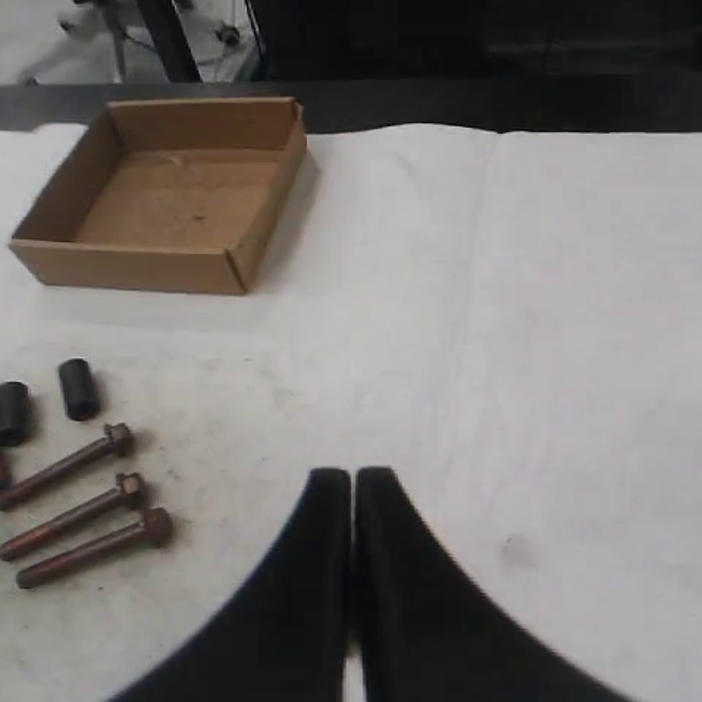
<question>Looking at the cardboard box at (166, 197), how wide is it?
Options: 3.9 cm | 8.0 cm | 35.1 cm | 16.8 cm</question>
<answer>16.8 cm</answer>
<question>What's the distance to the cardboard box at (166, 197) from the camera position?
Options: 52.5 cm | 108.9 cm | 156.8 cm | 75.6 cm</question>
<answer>52.5 cm</answer>
